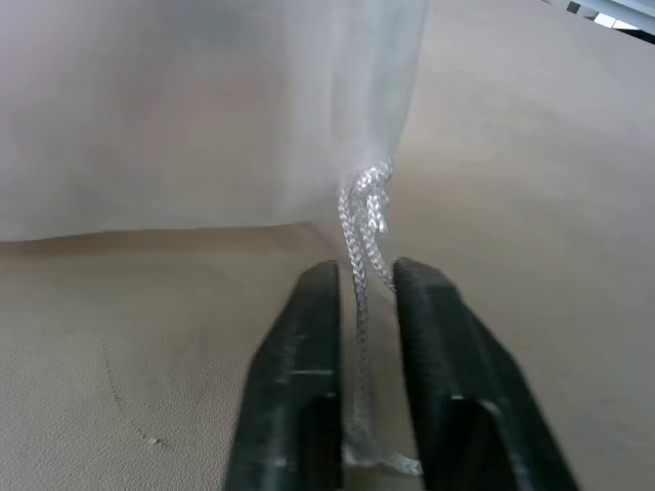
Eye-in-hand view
Now determine: the spot at pixel [181, 307] or the spot at pixel [78, 437], which is farther from the camera?
Answer:
The spot at pixel [181, 307].
Guess how far the spot at pixel [6, 382] is from the lens. A rough figure will do.
Answer:
About 8 cm.
What depth does the camera see the spot at pixel [94, 452] at? A rough figure will do.
Answer:
About 8 cm.
Depth estimate for the spot at pixel [134, 417], please. A rough figure will do.
Answer:
About 9 cm.
From the camera, how far is the spot at pixel [119, 349]? A rough figure will do.
Answer:
About 9 cm.
Please give distance of the spot at pixel [6, 382] from the spot at pixel [357, 287]. A rough figure will do.
Answer:
About 8 cm.
